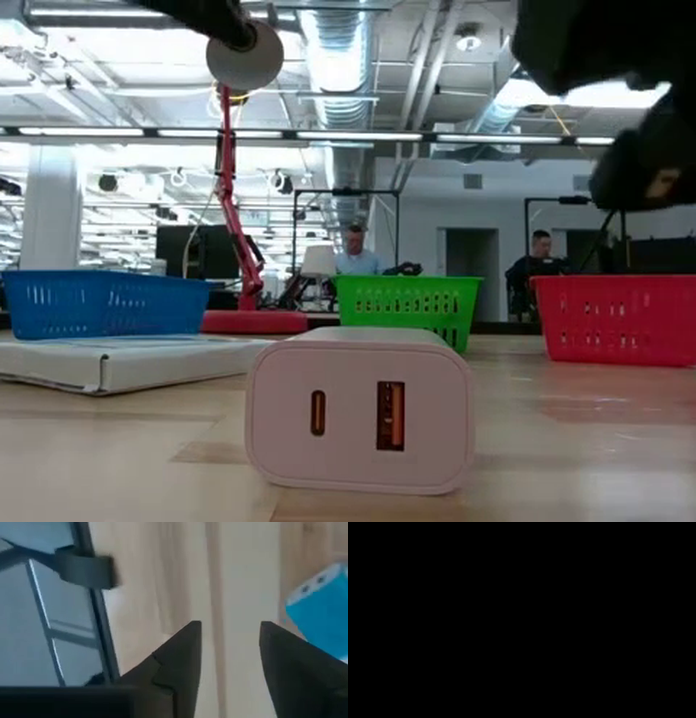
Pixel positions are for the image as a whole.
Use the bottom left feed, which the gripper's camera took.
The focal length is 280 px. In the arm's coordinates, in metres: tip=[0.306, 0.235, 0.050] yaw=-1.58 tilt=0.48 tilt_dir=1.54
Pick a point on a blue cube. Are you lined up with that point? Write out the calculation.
Blue cube: at (339, 620)
Spot straight below the gripper: (272, 583)
Error right in the image ≈ 0.038 m
Error up in the image ≈ -0.002 m
Image right, in the arm's axes = (cos(yaw), sin(yaw)) = (cos(-1.58), sin(-1.58)) = (-0.009, -1.000)
Image up, in the arm's axes = (-sin(yaw), cos(yaw)) = (1.000, -0.009)
Move = error right × image right + error up × image up = 0.038 × (-0.009, -1.000) + (-0.002) × (1.000, -0.009) = (-0.002, -0.038) m
Goal = tip + move = (0.306, 0.235) + (-0.002, -0.038) = (0.304, 0.197) m
Distance to move = √((-0.002)² + (-0.038)²) = 0.038 m
Lined up (within 0.02 m)? 0.038 ≥ 0.02, so no
